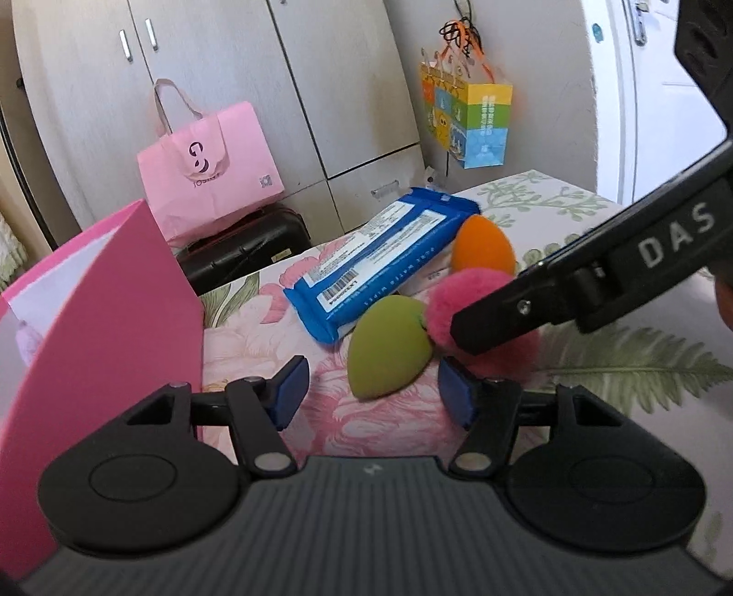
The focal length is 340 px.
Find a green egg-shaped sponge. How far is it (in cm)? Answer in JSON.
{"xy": [390, 348], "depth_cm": 15.4}
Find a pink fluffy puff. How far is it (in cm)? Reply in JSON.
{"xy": [510, 361], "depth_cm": 14.1}
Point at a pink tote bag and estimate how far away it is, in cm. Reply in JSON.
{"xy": [210, 172], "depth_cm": 69.2}
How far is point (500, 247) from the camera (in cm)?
18.2
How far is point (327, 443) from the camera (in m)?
0.151
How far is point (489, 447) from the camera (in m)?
0.063
